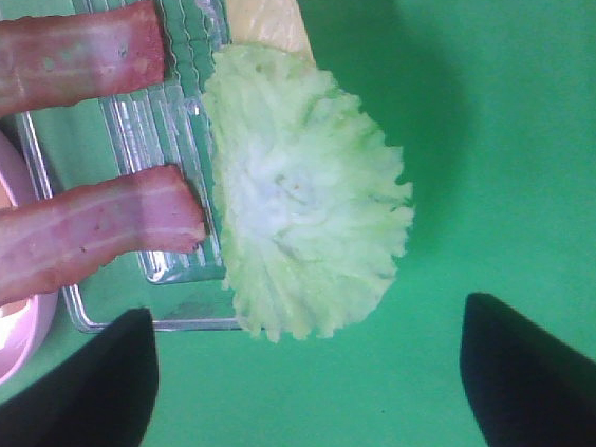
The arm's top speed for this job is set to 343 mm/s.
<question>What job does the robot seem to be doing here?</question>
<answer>It seems to be arranging food items such as lettuce and bacon-like strips, perhaps for a sandwich.</answer>
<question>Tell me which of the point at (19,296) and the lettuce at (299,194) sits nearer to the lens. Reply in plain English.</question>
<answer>Between the point at (19,296) and the lettuce at (299,194), the one that comes first in depth is the lettuce at (299,194).</answer>
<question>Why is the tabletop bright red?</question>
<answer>It isn't red; it's green</answer>
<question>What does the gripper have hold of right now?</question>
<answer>Nothing, it looks empty</answer>
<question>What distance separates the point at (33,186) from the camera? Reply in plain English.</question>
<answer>The estimated depth of the point at (33,186) from the camera is 30.6 centimeters.</answer>
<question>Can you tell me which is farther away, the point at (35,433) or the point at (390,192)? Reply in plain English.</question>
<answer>Between the point at (35,433) and the point at (390,192), the greater distance from the camera belongs to the point at (390,192).</answer>
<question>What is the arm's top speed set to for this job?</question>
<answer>The arm's top speed is set to 343 mm/s.</answer>
